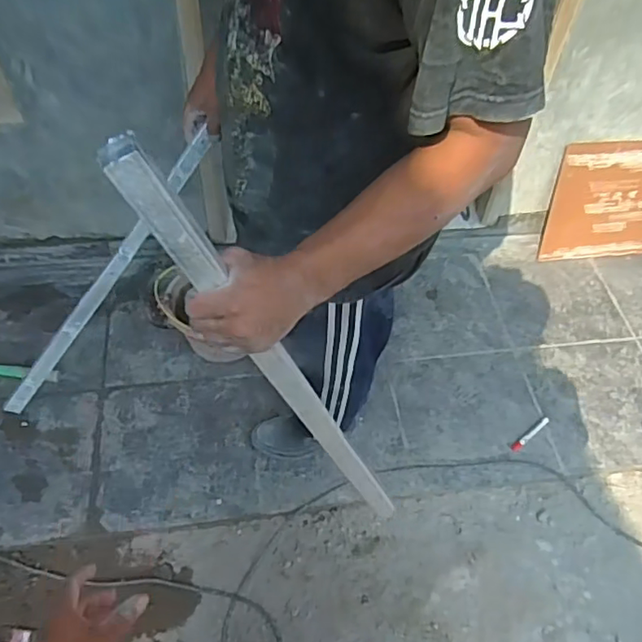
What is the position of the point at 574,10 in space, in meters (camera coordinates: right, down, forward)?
(0.660, -0.808, 1.497)

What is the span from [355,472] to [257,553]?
65.5cm

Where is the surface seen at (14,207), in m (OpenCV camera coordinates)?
(-0.885, -0.329, 1.661)

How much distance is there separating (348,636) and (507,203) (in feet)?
4.750

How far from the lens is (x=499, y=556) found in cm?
143.1

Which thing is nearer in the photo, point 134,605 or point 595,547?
point 134,605

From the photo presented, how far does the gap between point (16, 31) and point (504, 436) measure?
5.113ft

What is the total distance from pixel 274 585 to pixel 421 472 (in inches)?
18.31

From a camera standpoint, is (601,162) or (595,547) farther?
(601,162)

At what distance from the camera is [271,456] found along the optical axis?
4.903 feet

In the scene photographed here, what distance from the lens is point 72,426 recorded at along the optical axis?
1.522 meters

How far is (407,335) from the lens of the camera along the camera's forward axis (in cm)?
178.7

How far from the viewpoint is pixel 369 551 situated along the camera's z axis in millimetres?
1424

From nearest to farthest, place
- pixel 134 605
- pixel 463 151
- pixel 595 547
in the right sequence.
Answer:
pixel 463 151, pixel 134 605, pixel 595 547

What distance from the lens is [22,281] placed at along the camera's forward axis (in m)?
1.804

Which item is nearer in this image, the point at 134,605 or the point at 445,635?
the point at 134,605

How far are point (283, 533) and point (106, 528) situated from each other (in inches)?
16.92

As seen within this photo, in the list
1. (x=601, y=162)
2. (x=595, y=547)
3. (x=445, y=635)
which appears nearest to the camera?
(x=445, y=635)

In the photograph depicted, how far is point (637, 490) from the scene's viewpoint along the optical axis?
1559mm

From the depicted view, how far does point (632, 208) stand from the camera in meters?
1.995

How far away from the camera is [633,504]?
154.7 cm

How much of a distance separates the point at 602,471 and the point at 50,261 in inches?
68.62

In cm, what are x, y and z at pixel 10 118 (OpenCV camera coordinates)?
(-79.0, -51.5, 146.3)
